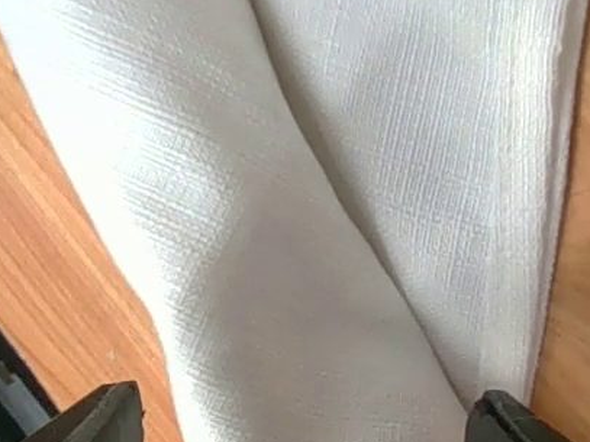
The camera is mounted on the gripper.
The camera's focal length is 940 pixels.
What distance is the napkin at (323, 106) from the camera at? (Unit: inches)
7.3 inches.

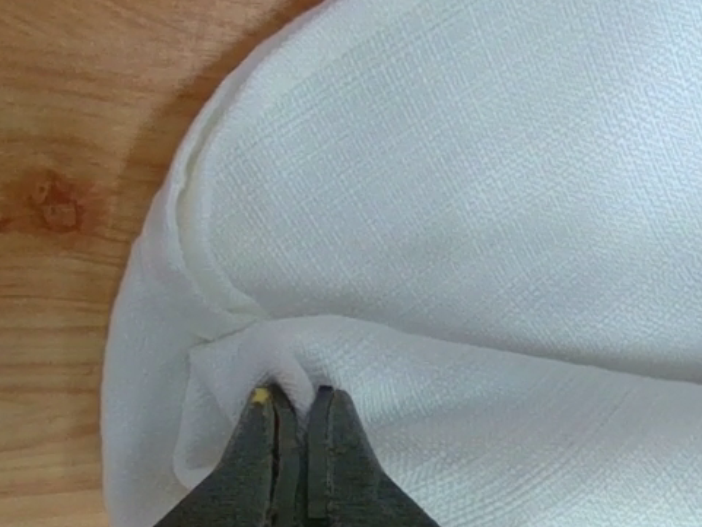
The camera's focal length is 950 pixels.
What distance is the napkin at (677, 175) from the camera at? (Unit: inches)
7.0 inches.

